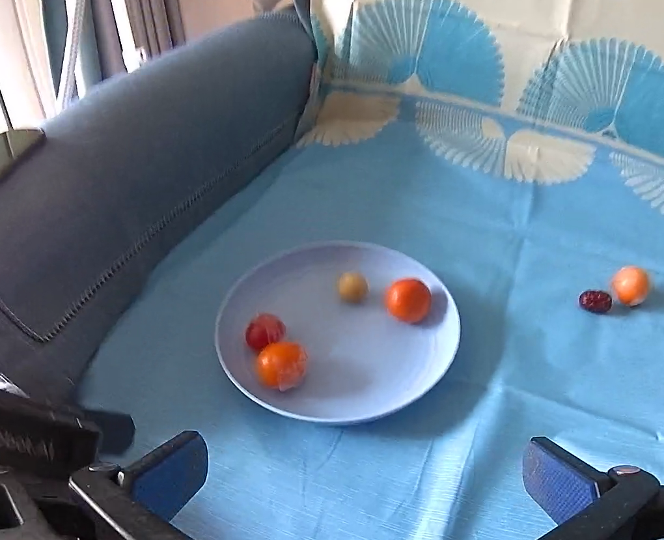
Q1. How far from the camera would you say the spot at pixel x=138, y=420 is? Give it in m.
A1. Roughly 0.345 metres from the viewpoint.

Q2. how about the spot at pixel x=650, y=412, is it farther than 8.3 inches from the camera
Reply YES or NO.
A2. YES.

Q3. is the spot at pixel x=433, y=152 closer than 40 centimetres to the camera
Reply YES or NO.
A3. NO.

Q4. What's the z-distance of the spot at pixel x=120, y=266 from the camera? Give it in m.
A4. It's roughly 0.433 metres from the lens.

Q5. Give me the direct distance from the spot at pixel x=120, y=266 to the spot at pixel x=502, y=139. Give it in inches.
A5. Roughly 20.7 inches.

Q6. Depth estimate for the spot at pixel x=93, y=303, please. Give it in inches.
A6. The depth is 15.7 inches.

